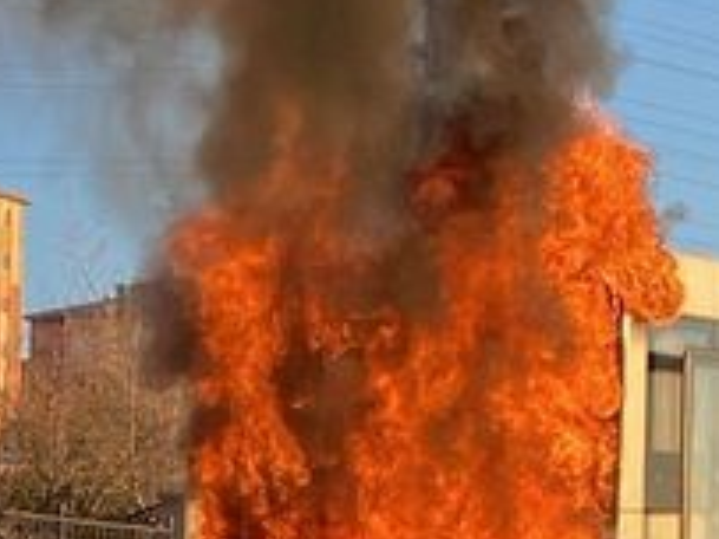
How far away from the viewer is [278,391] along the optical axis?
1086 centimetres

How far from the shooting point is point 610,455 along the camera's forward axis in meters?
11.0

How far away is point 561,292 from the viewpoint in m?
10.7

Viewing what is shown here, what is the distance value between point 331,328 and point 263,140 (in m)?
0.96

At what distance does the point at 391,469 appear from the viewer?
1060 centimetres

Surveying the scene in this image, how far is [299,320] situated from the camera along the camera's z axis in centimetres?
1081

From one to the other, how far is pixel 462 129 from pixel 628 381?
157 centimetres

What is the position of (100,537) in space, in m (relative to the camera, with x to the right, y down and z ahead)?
(-2.86, 2.96, 24.50)

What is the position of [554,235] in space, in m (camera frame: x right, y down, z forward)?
(0.92, -0.16, 10.70)

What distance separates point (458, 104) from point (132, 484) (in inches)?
743

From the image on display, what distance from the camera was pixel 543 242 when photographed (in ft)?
35.0

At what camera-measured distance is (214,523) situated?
1110cm

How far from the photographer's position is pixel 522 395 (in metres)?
10.6

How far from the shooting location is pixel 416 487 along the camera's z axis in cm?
1054

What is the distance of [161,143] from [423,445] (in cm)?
194

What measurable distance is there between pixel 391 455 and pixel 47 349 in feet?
73.1

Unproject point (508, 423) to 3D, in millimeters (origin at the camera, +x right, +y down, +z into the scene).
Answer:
(692, 721, 10548)

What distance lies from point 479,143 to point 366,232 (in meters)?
0.68
